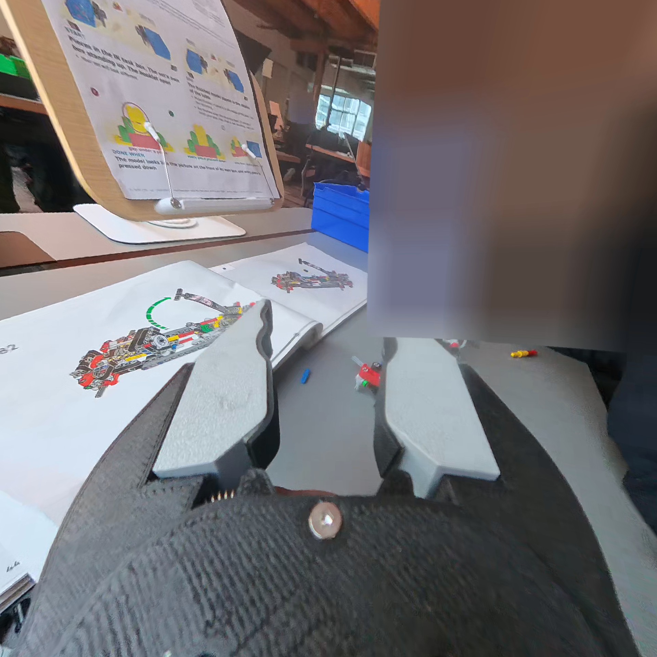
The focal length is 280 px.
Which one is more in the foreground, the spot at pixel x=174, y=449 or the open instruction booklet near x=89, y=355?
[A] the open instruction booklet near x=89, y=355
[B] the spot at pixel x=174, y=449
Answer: B
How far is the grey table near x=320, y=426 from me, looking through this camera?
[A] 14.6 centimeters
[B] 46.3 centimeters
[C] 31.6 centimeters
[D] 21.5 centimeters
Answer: D
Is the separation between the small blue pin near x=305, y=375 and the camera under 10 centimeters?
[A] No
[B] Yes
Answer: A
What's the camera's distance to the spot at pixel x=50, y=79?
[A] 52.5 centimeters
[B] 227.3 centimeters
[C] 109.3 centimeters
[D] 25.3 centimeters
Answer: D
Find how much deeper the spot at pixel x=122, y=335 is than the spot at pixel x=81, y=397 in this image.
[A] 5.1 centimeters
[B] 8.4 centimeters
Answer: A
